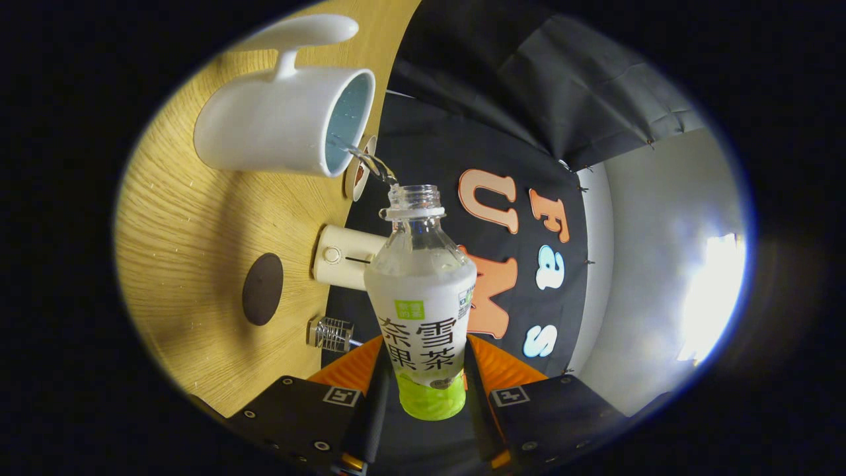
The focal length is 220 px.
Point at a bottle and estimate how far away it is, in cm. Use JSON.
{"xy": [421, 272], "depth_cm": 8.6}
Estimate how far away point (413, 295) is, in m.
0.084
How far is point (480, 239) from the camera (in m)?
0.709
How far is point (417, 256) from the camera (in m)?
0.090
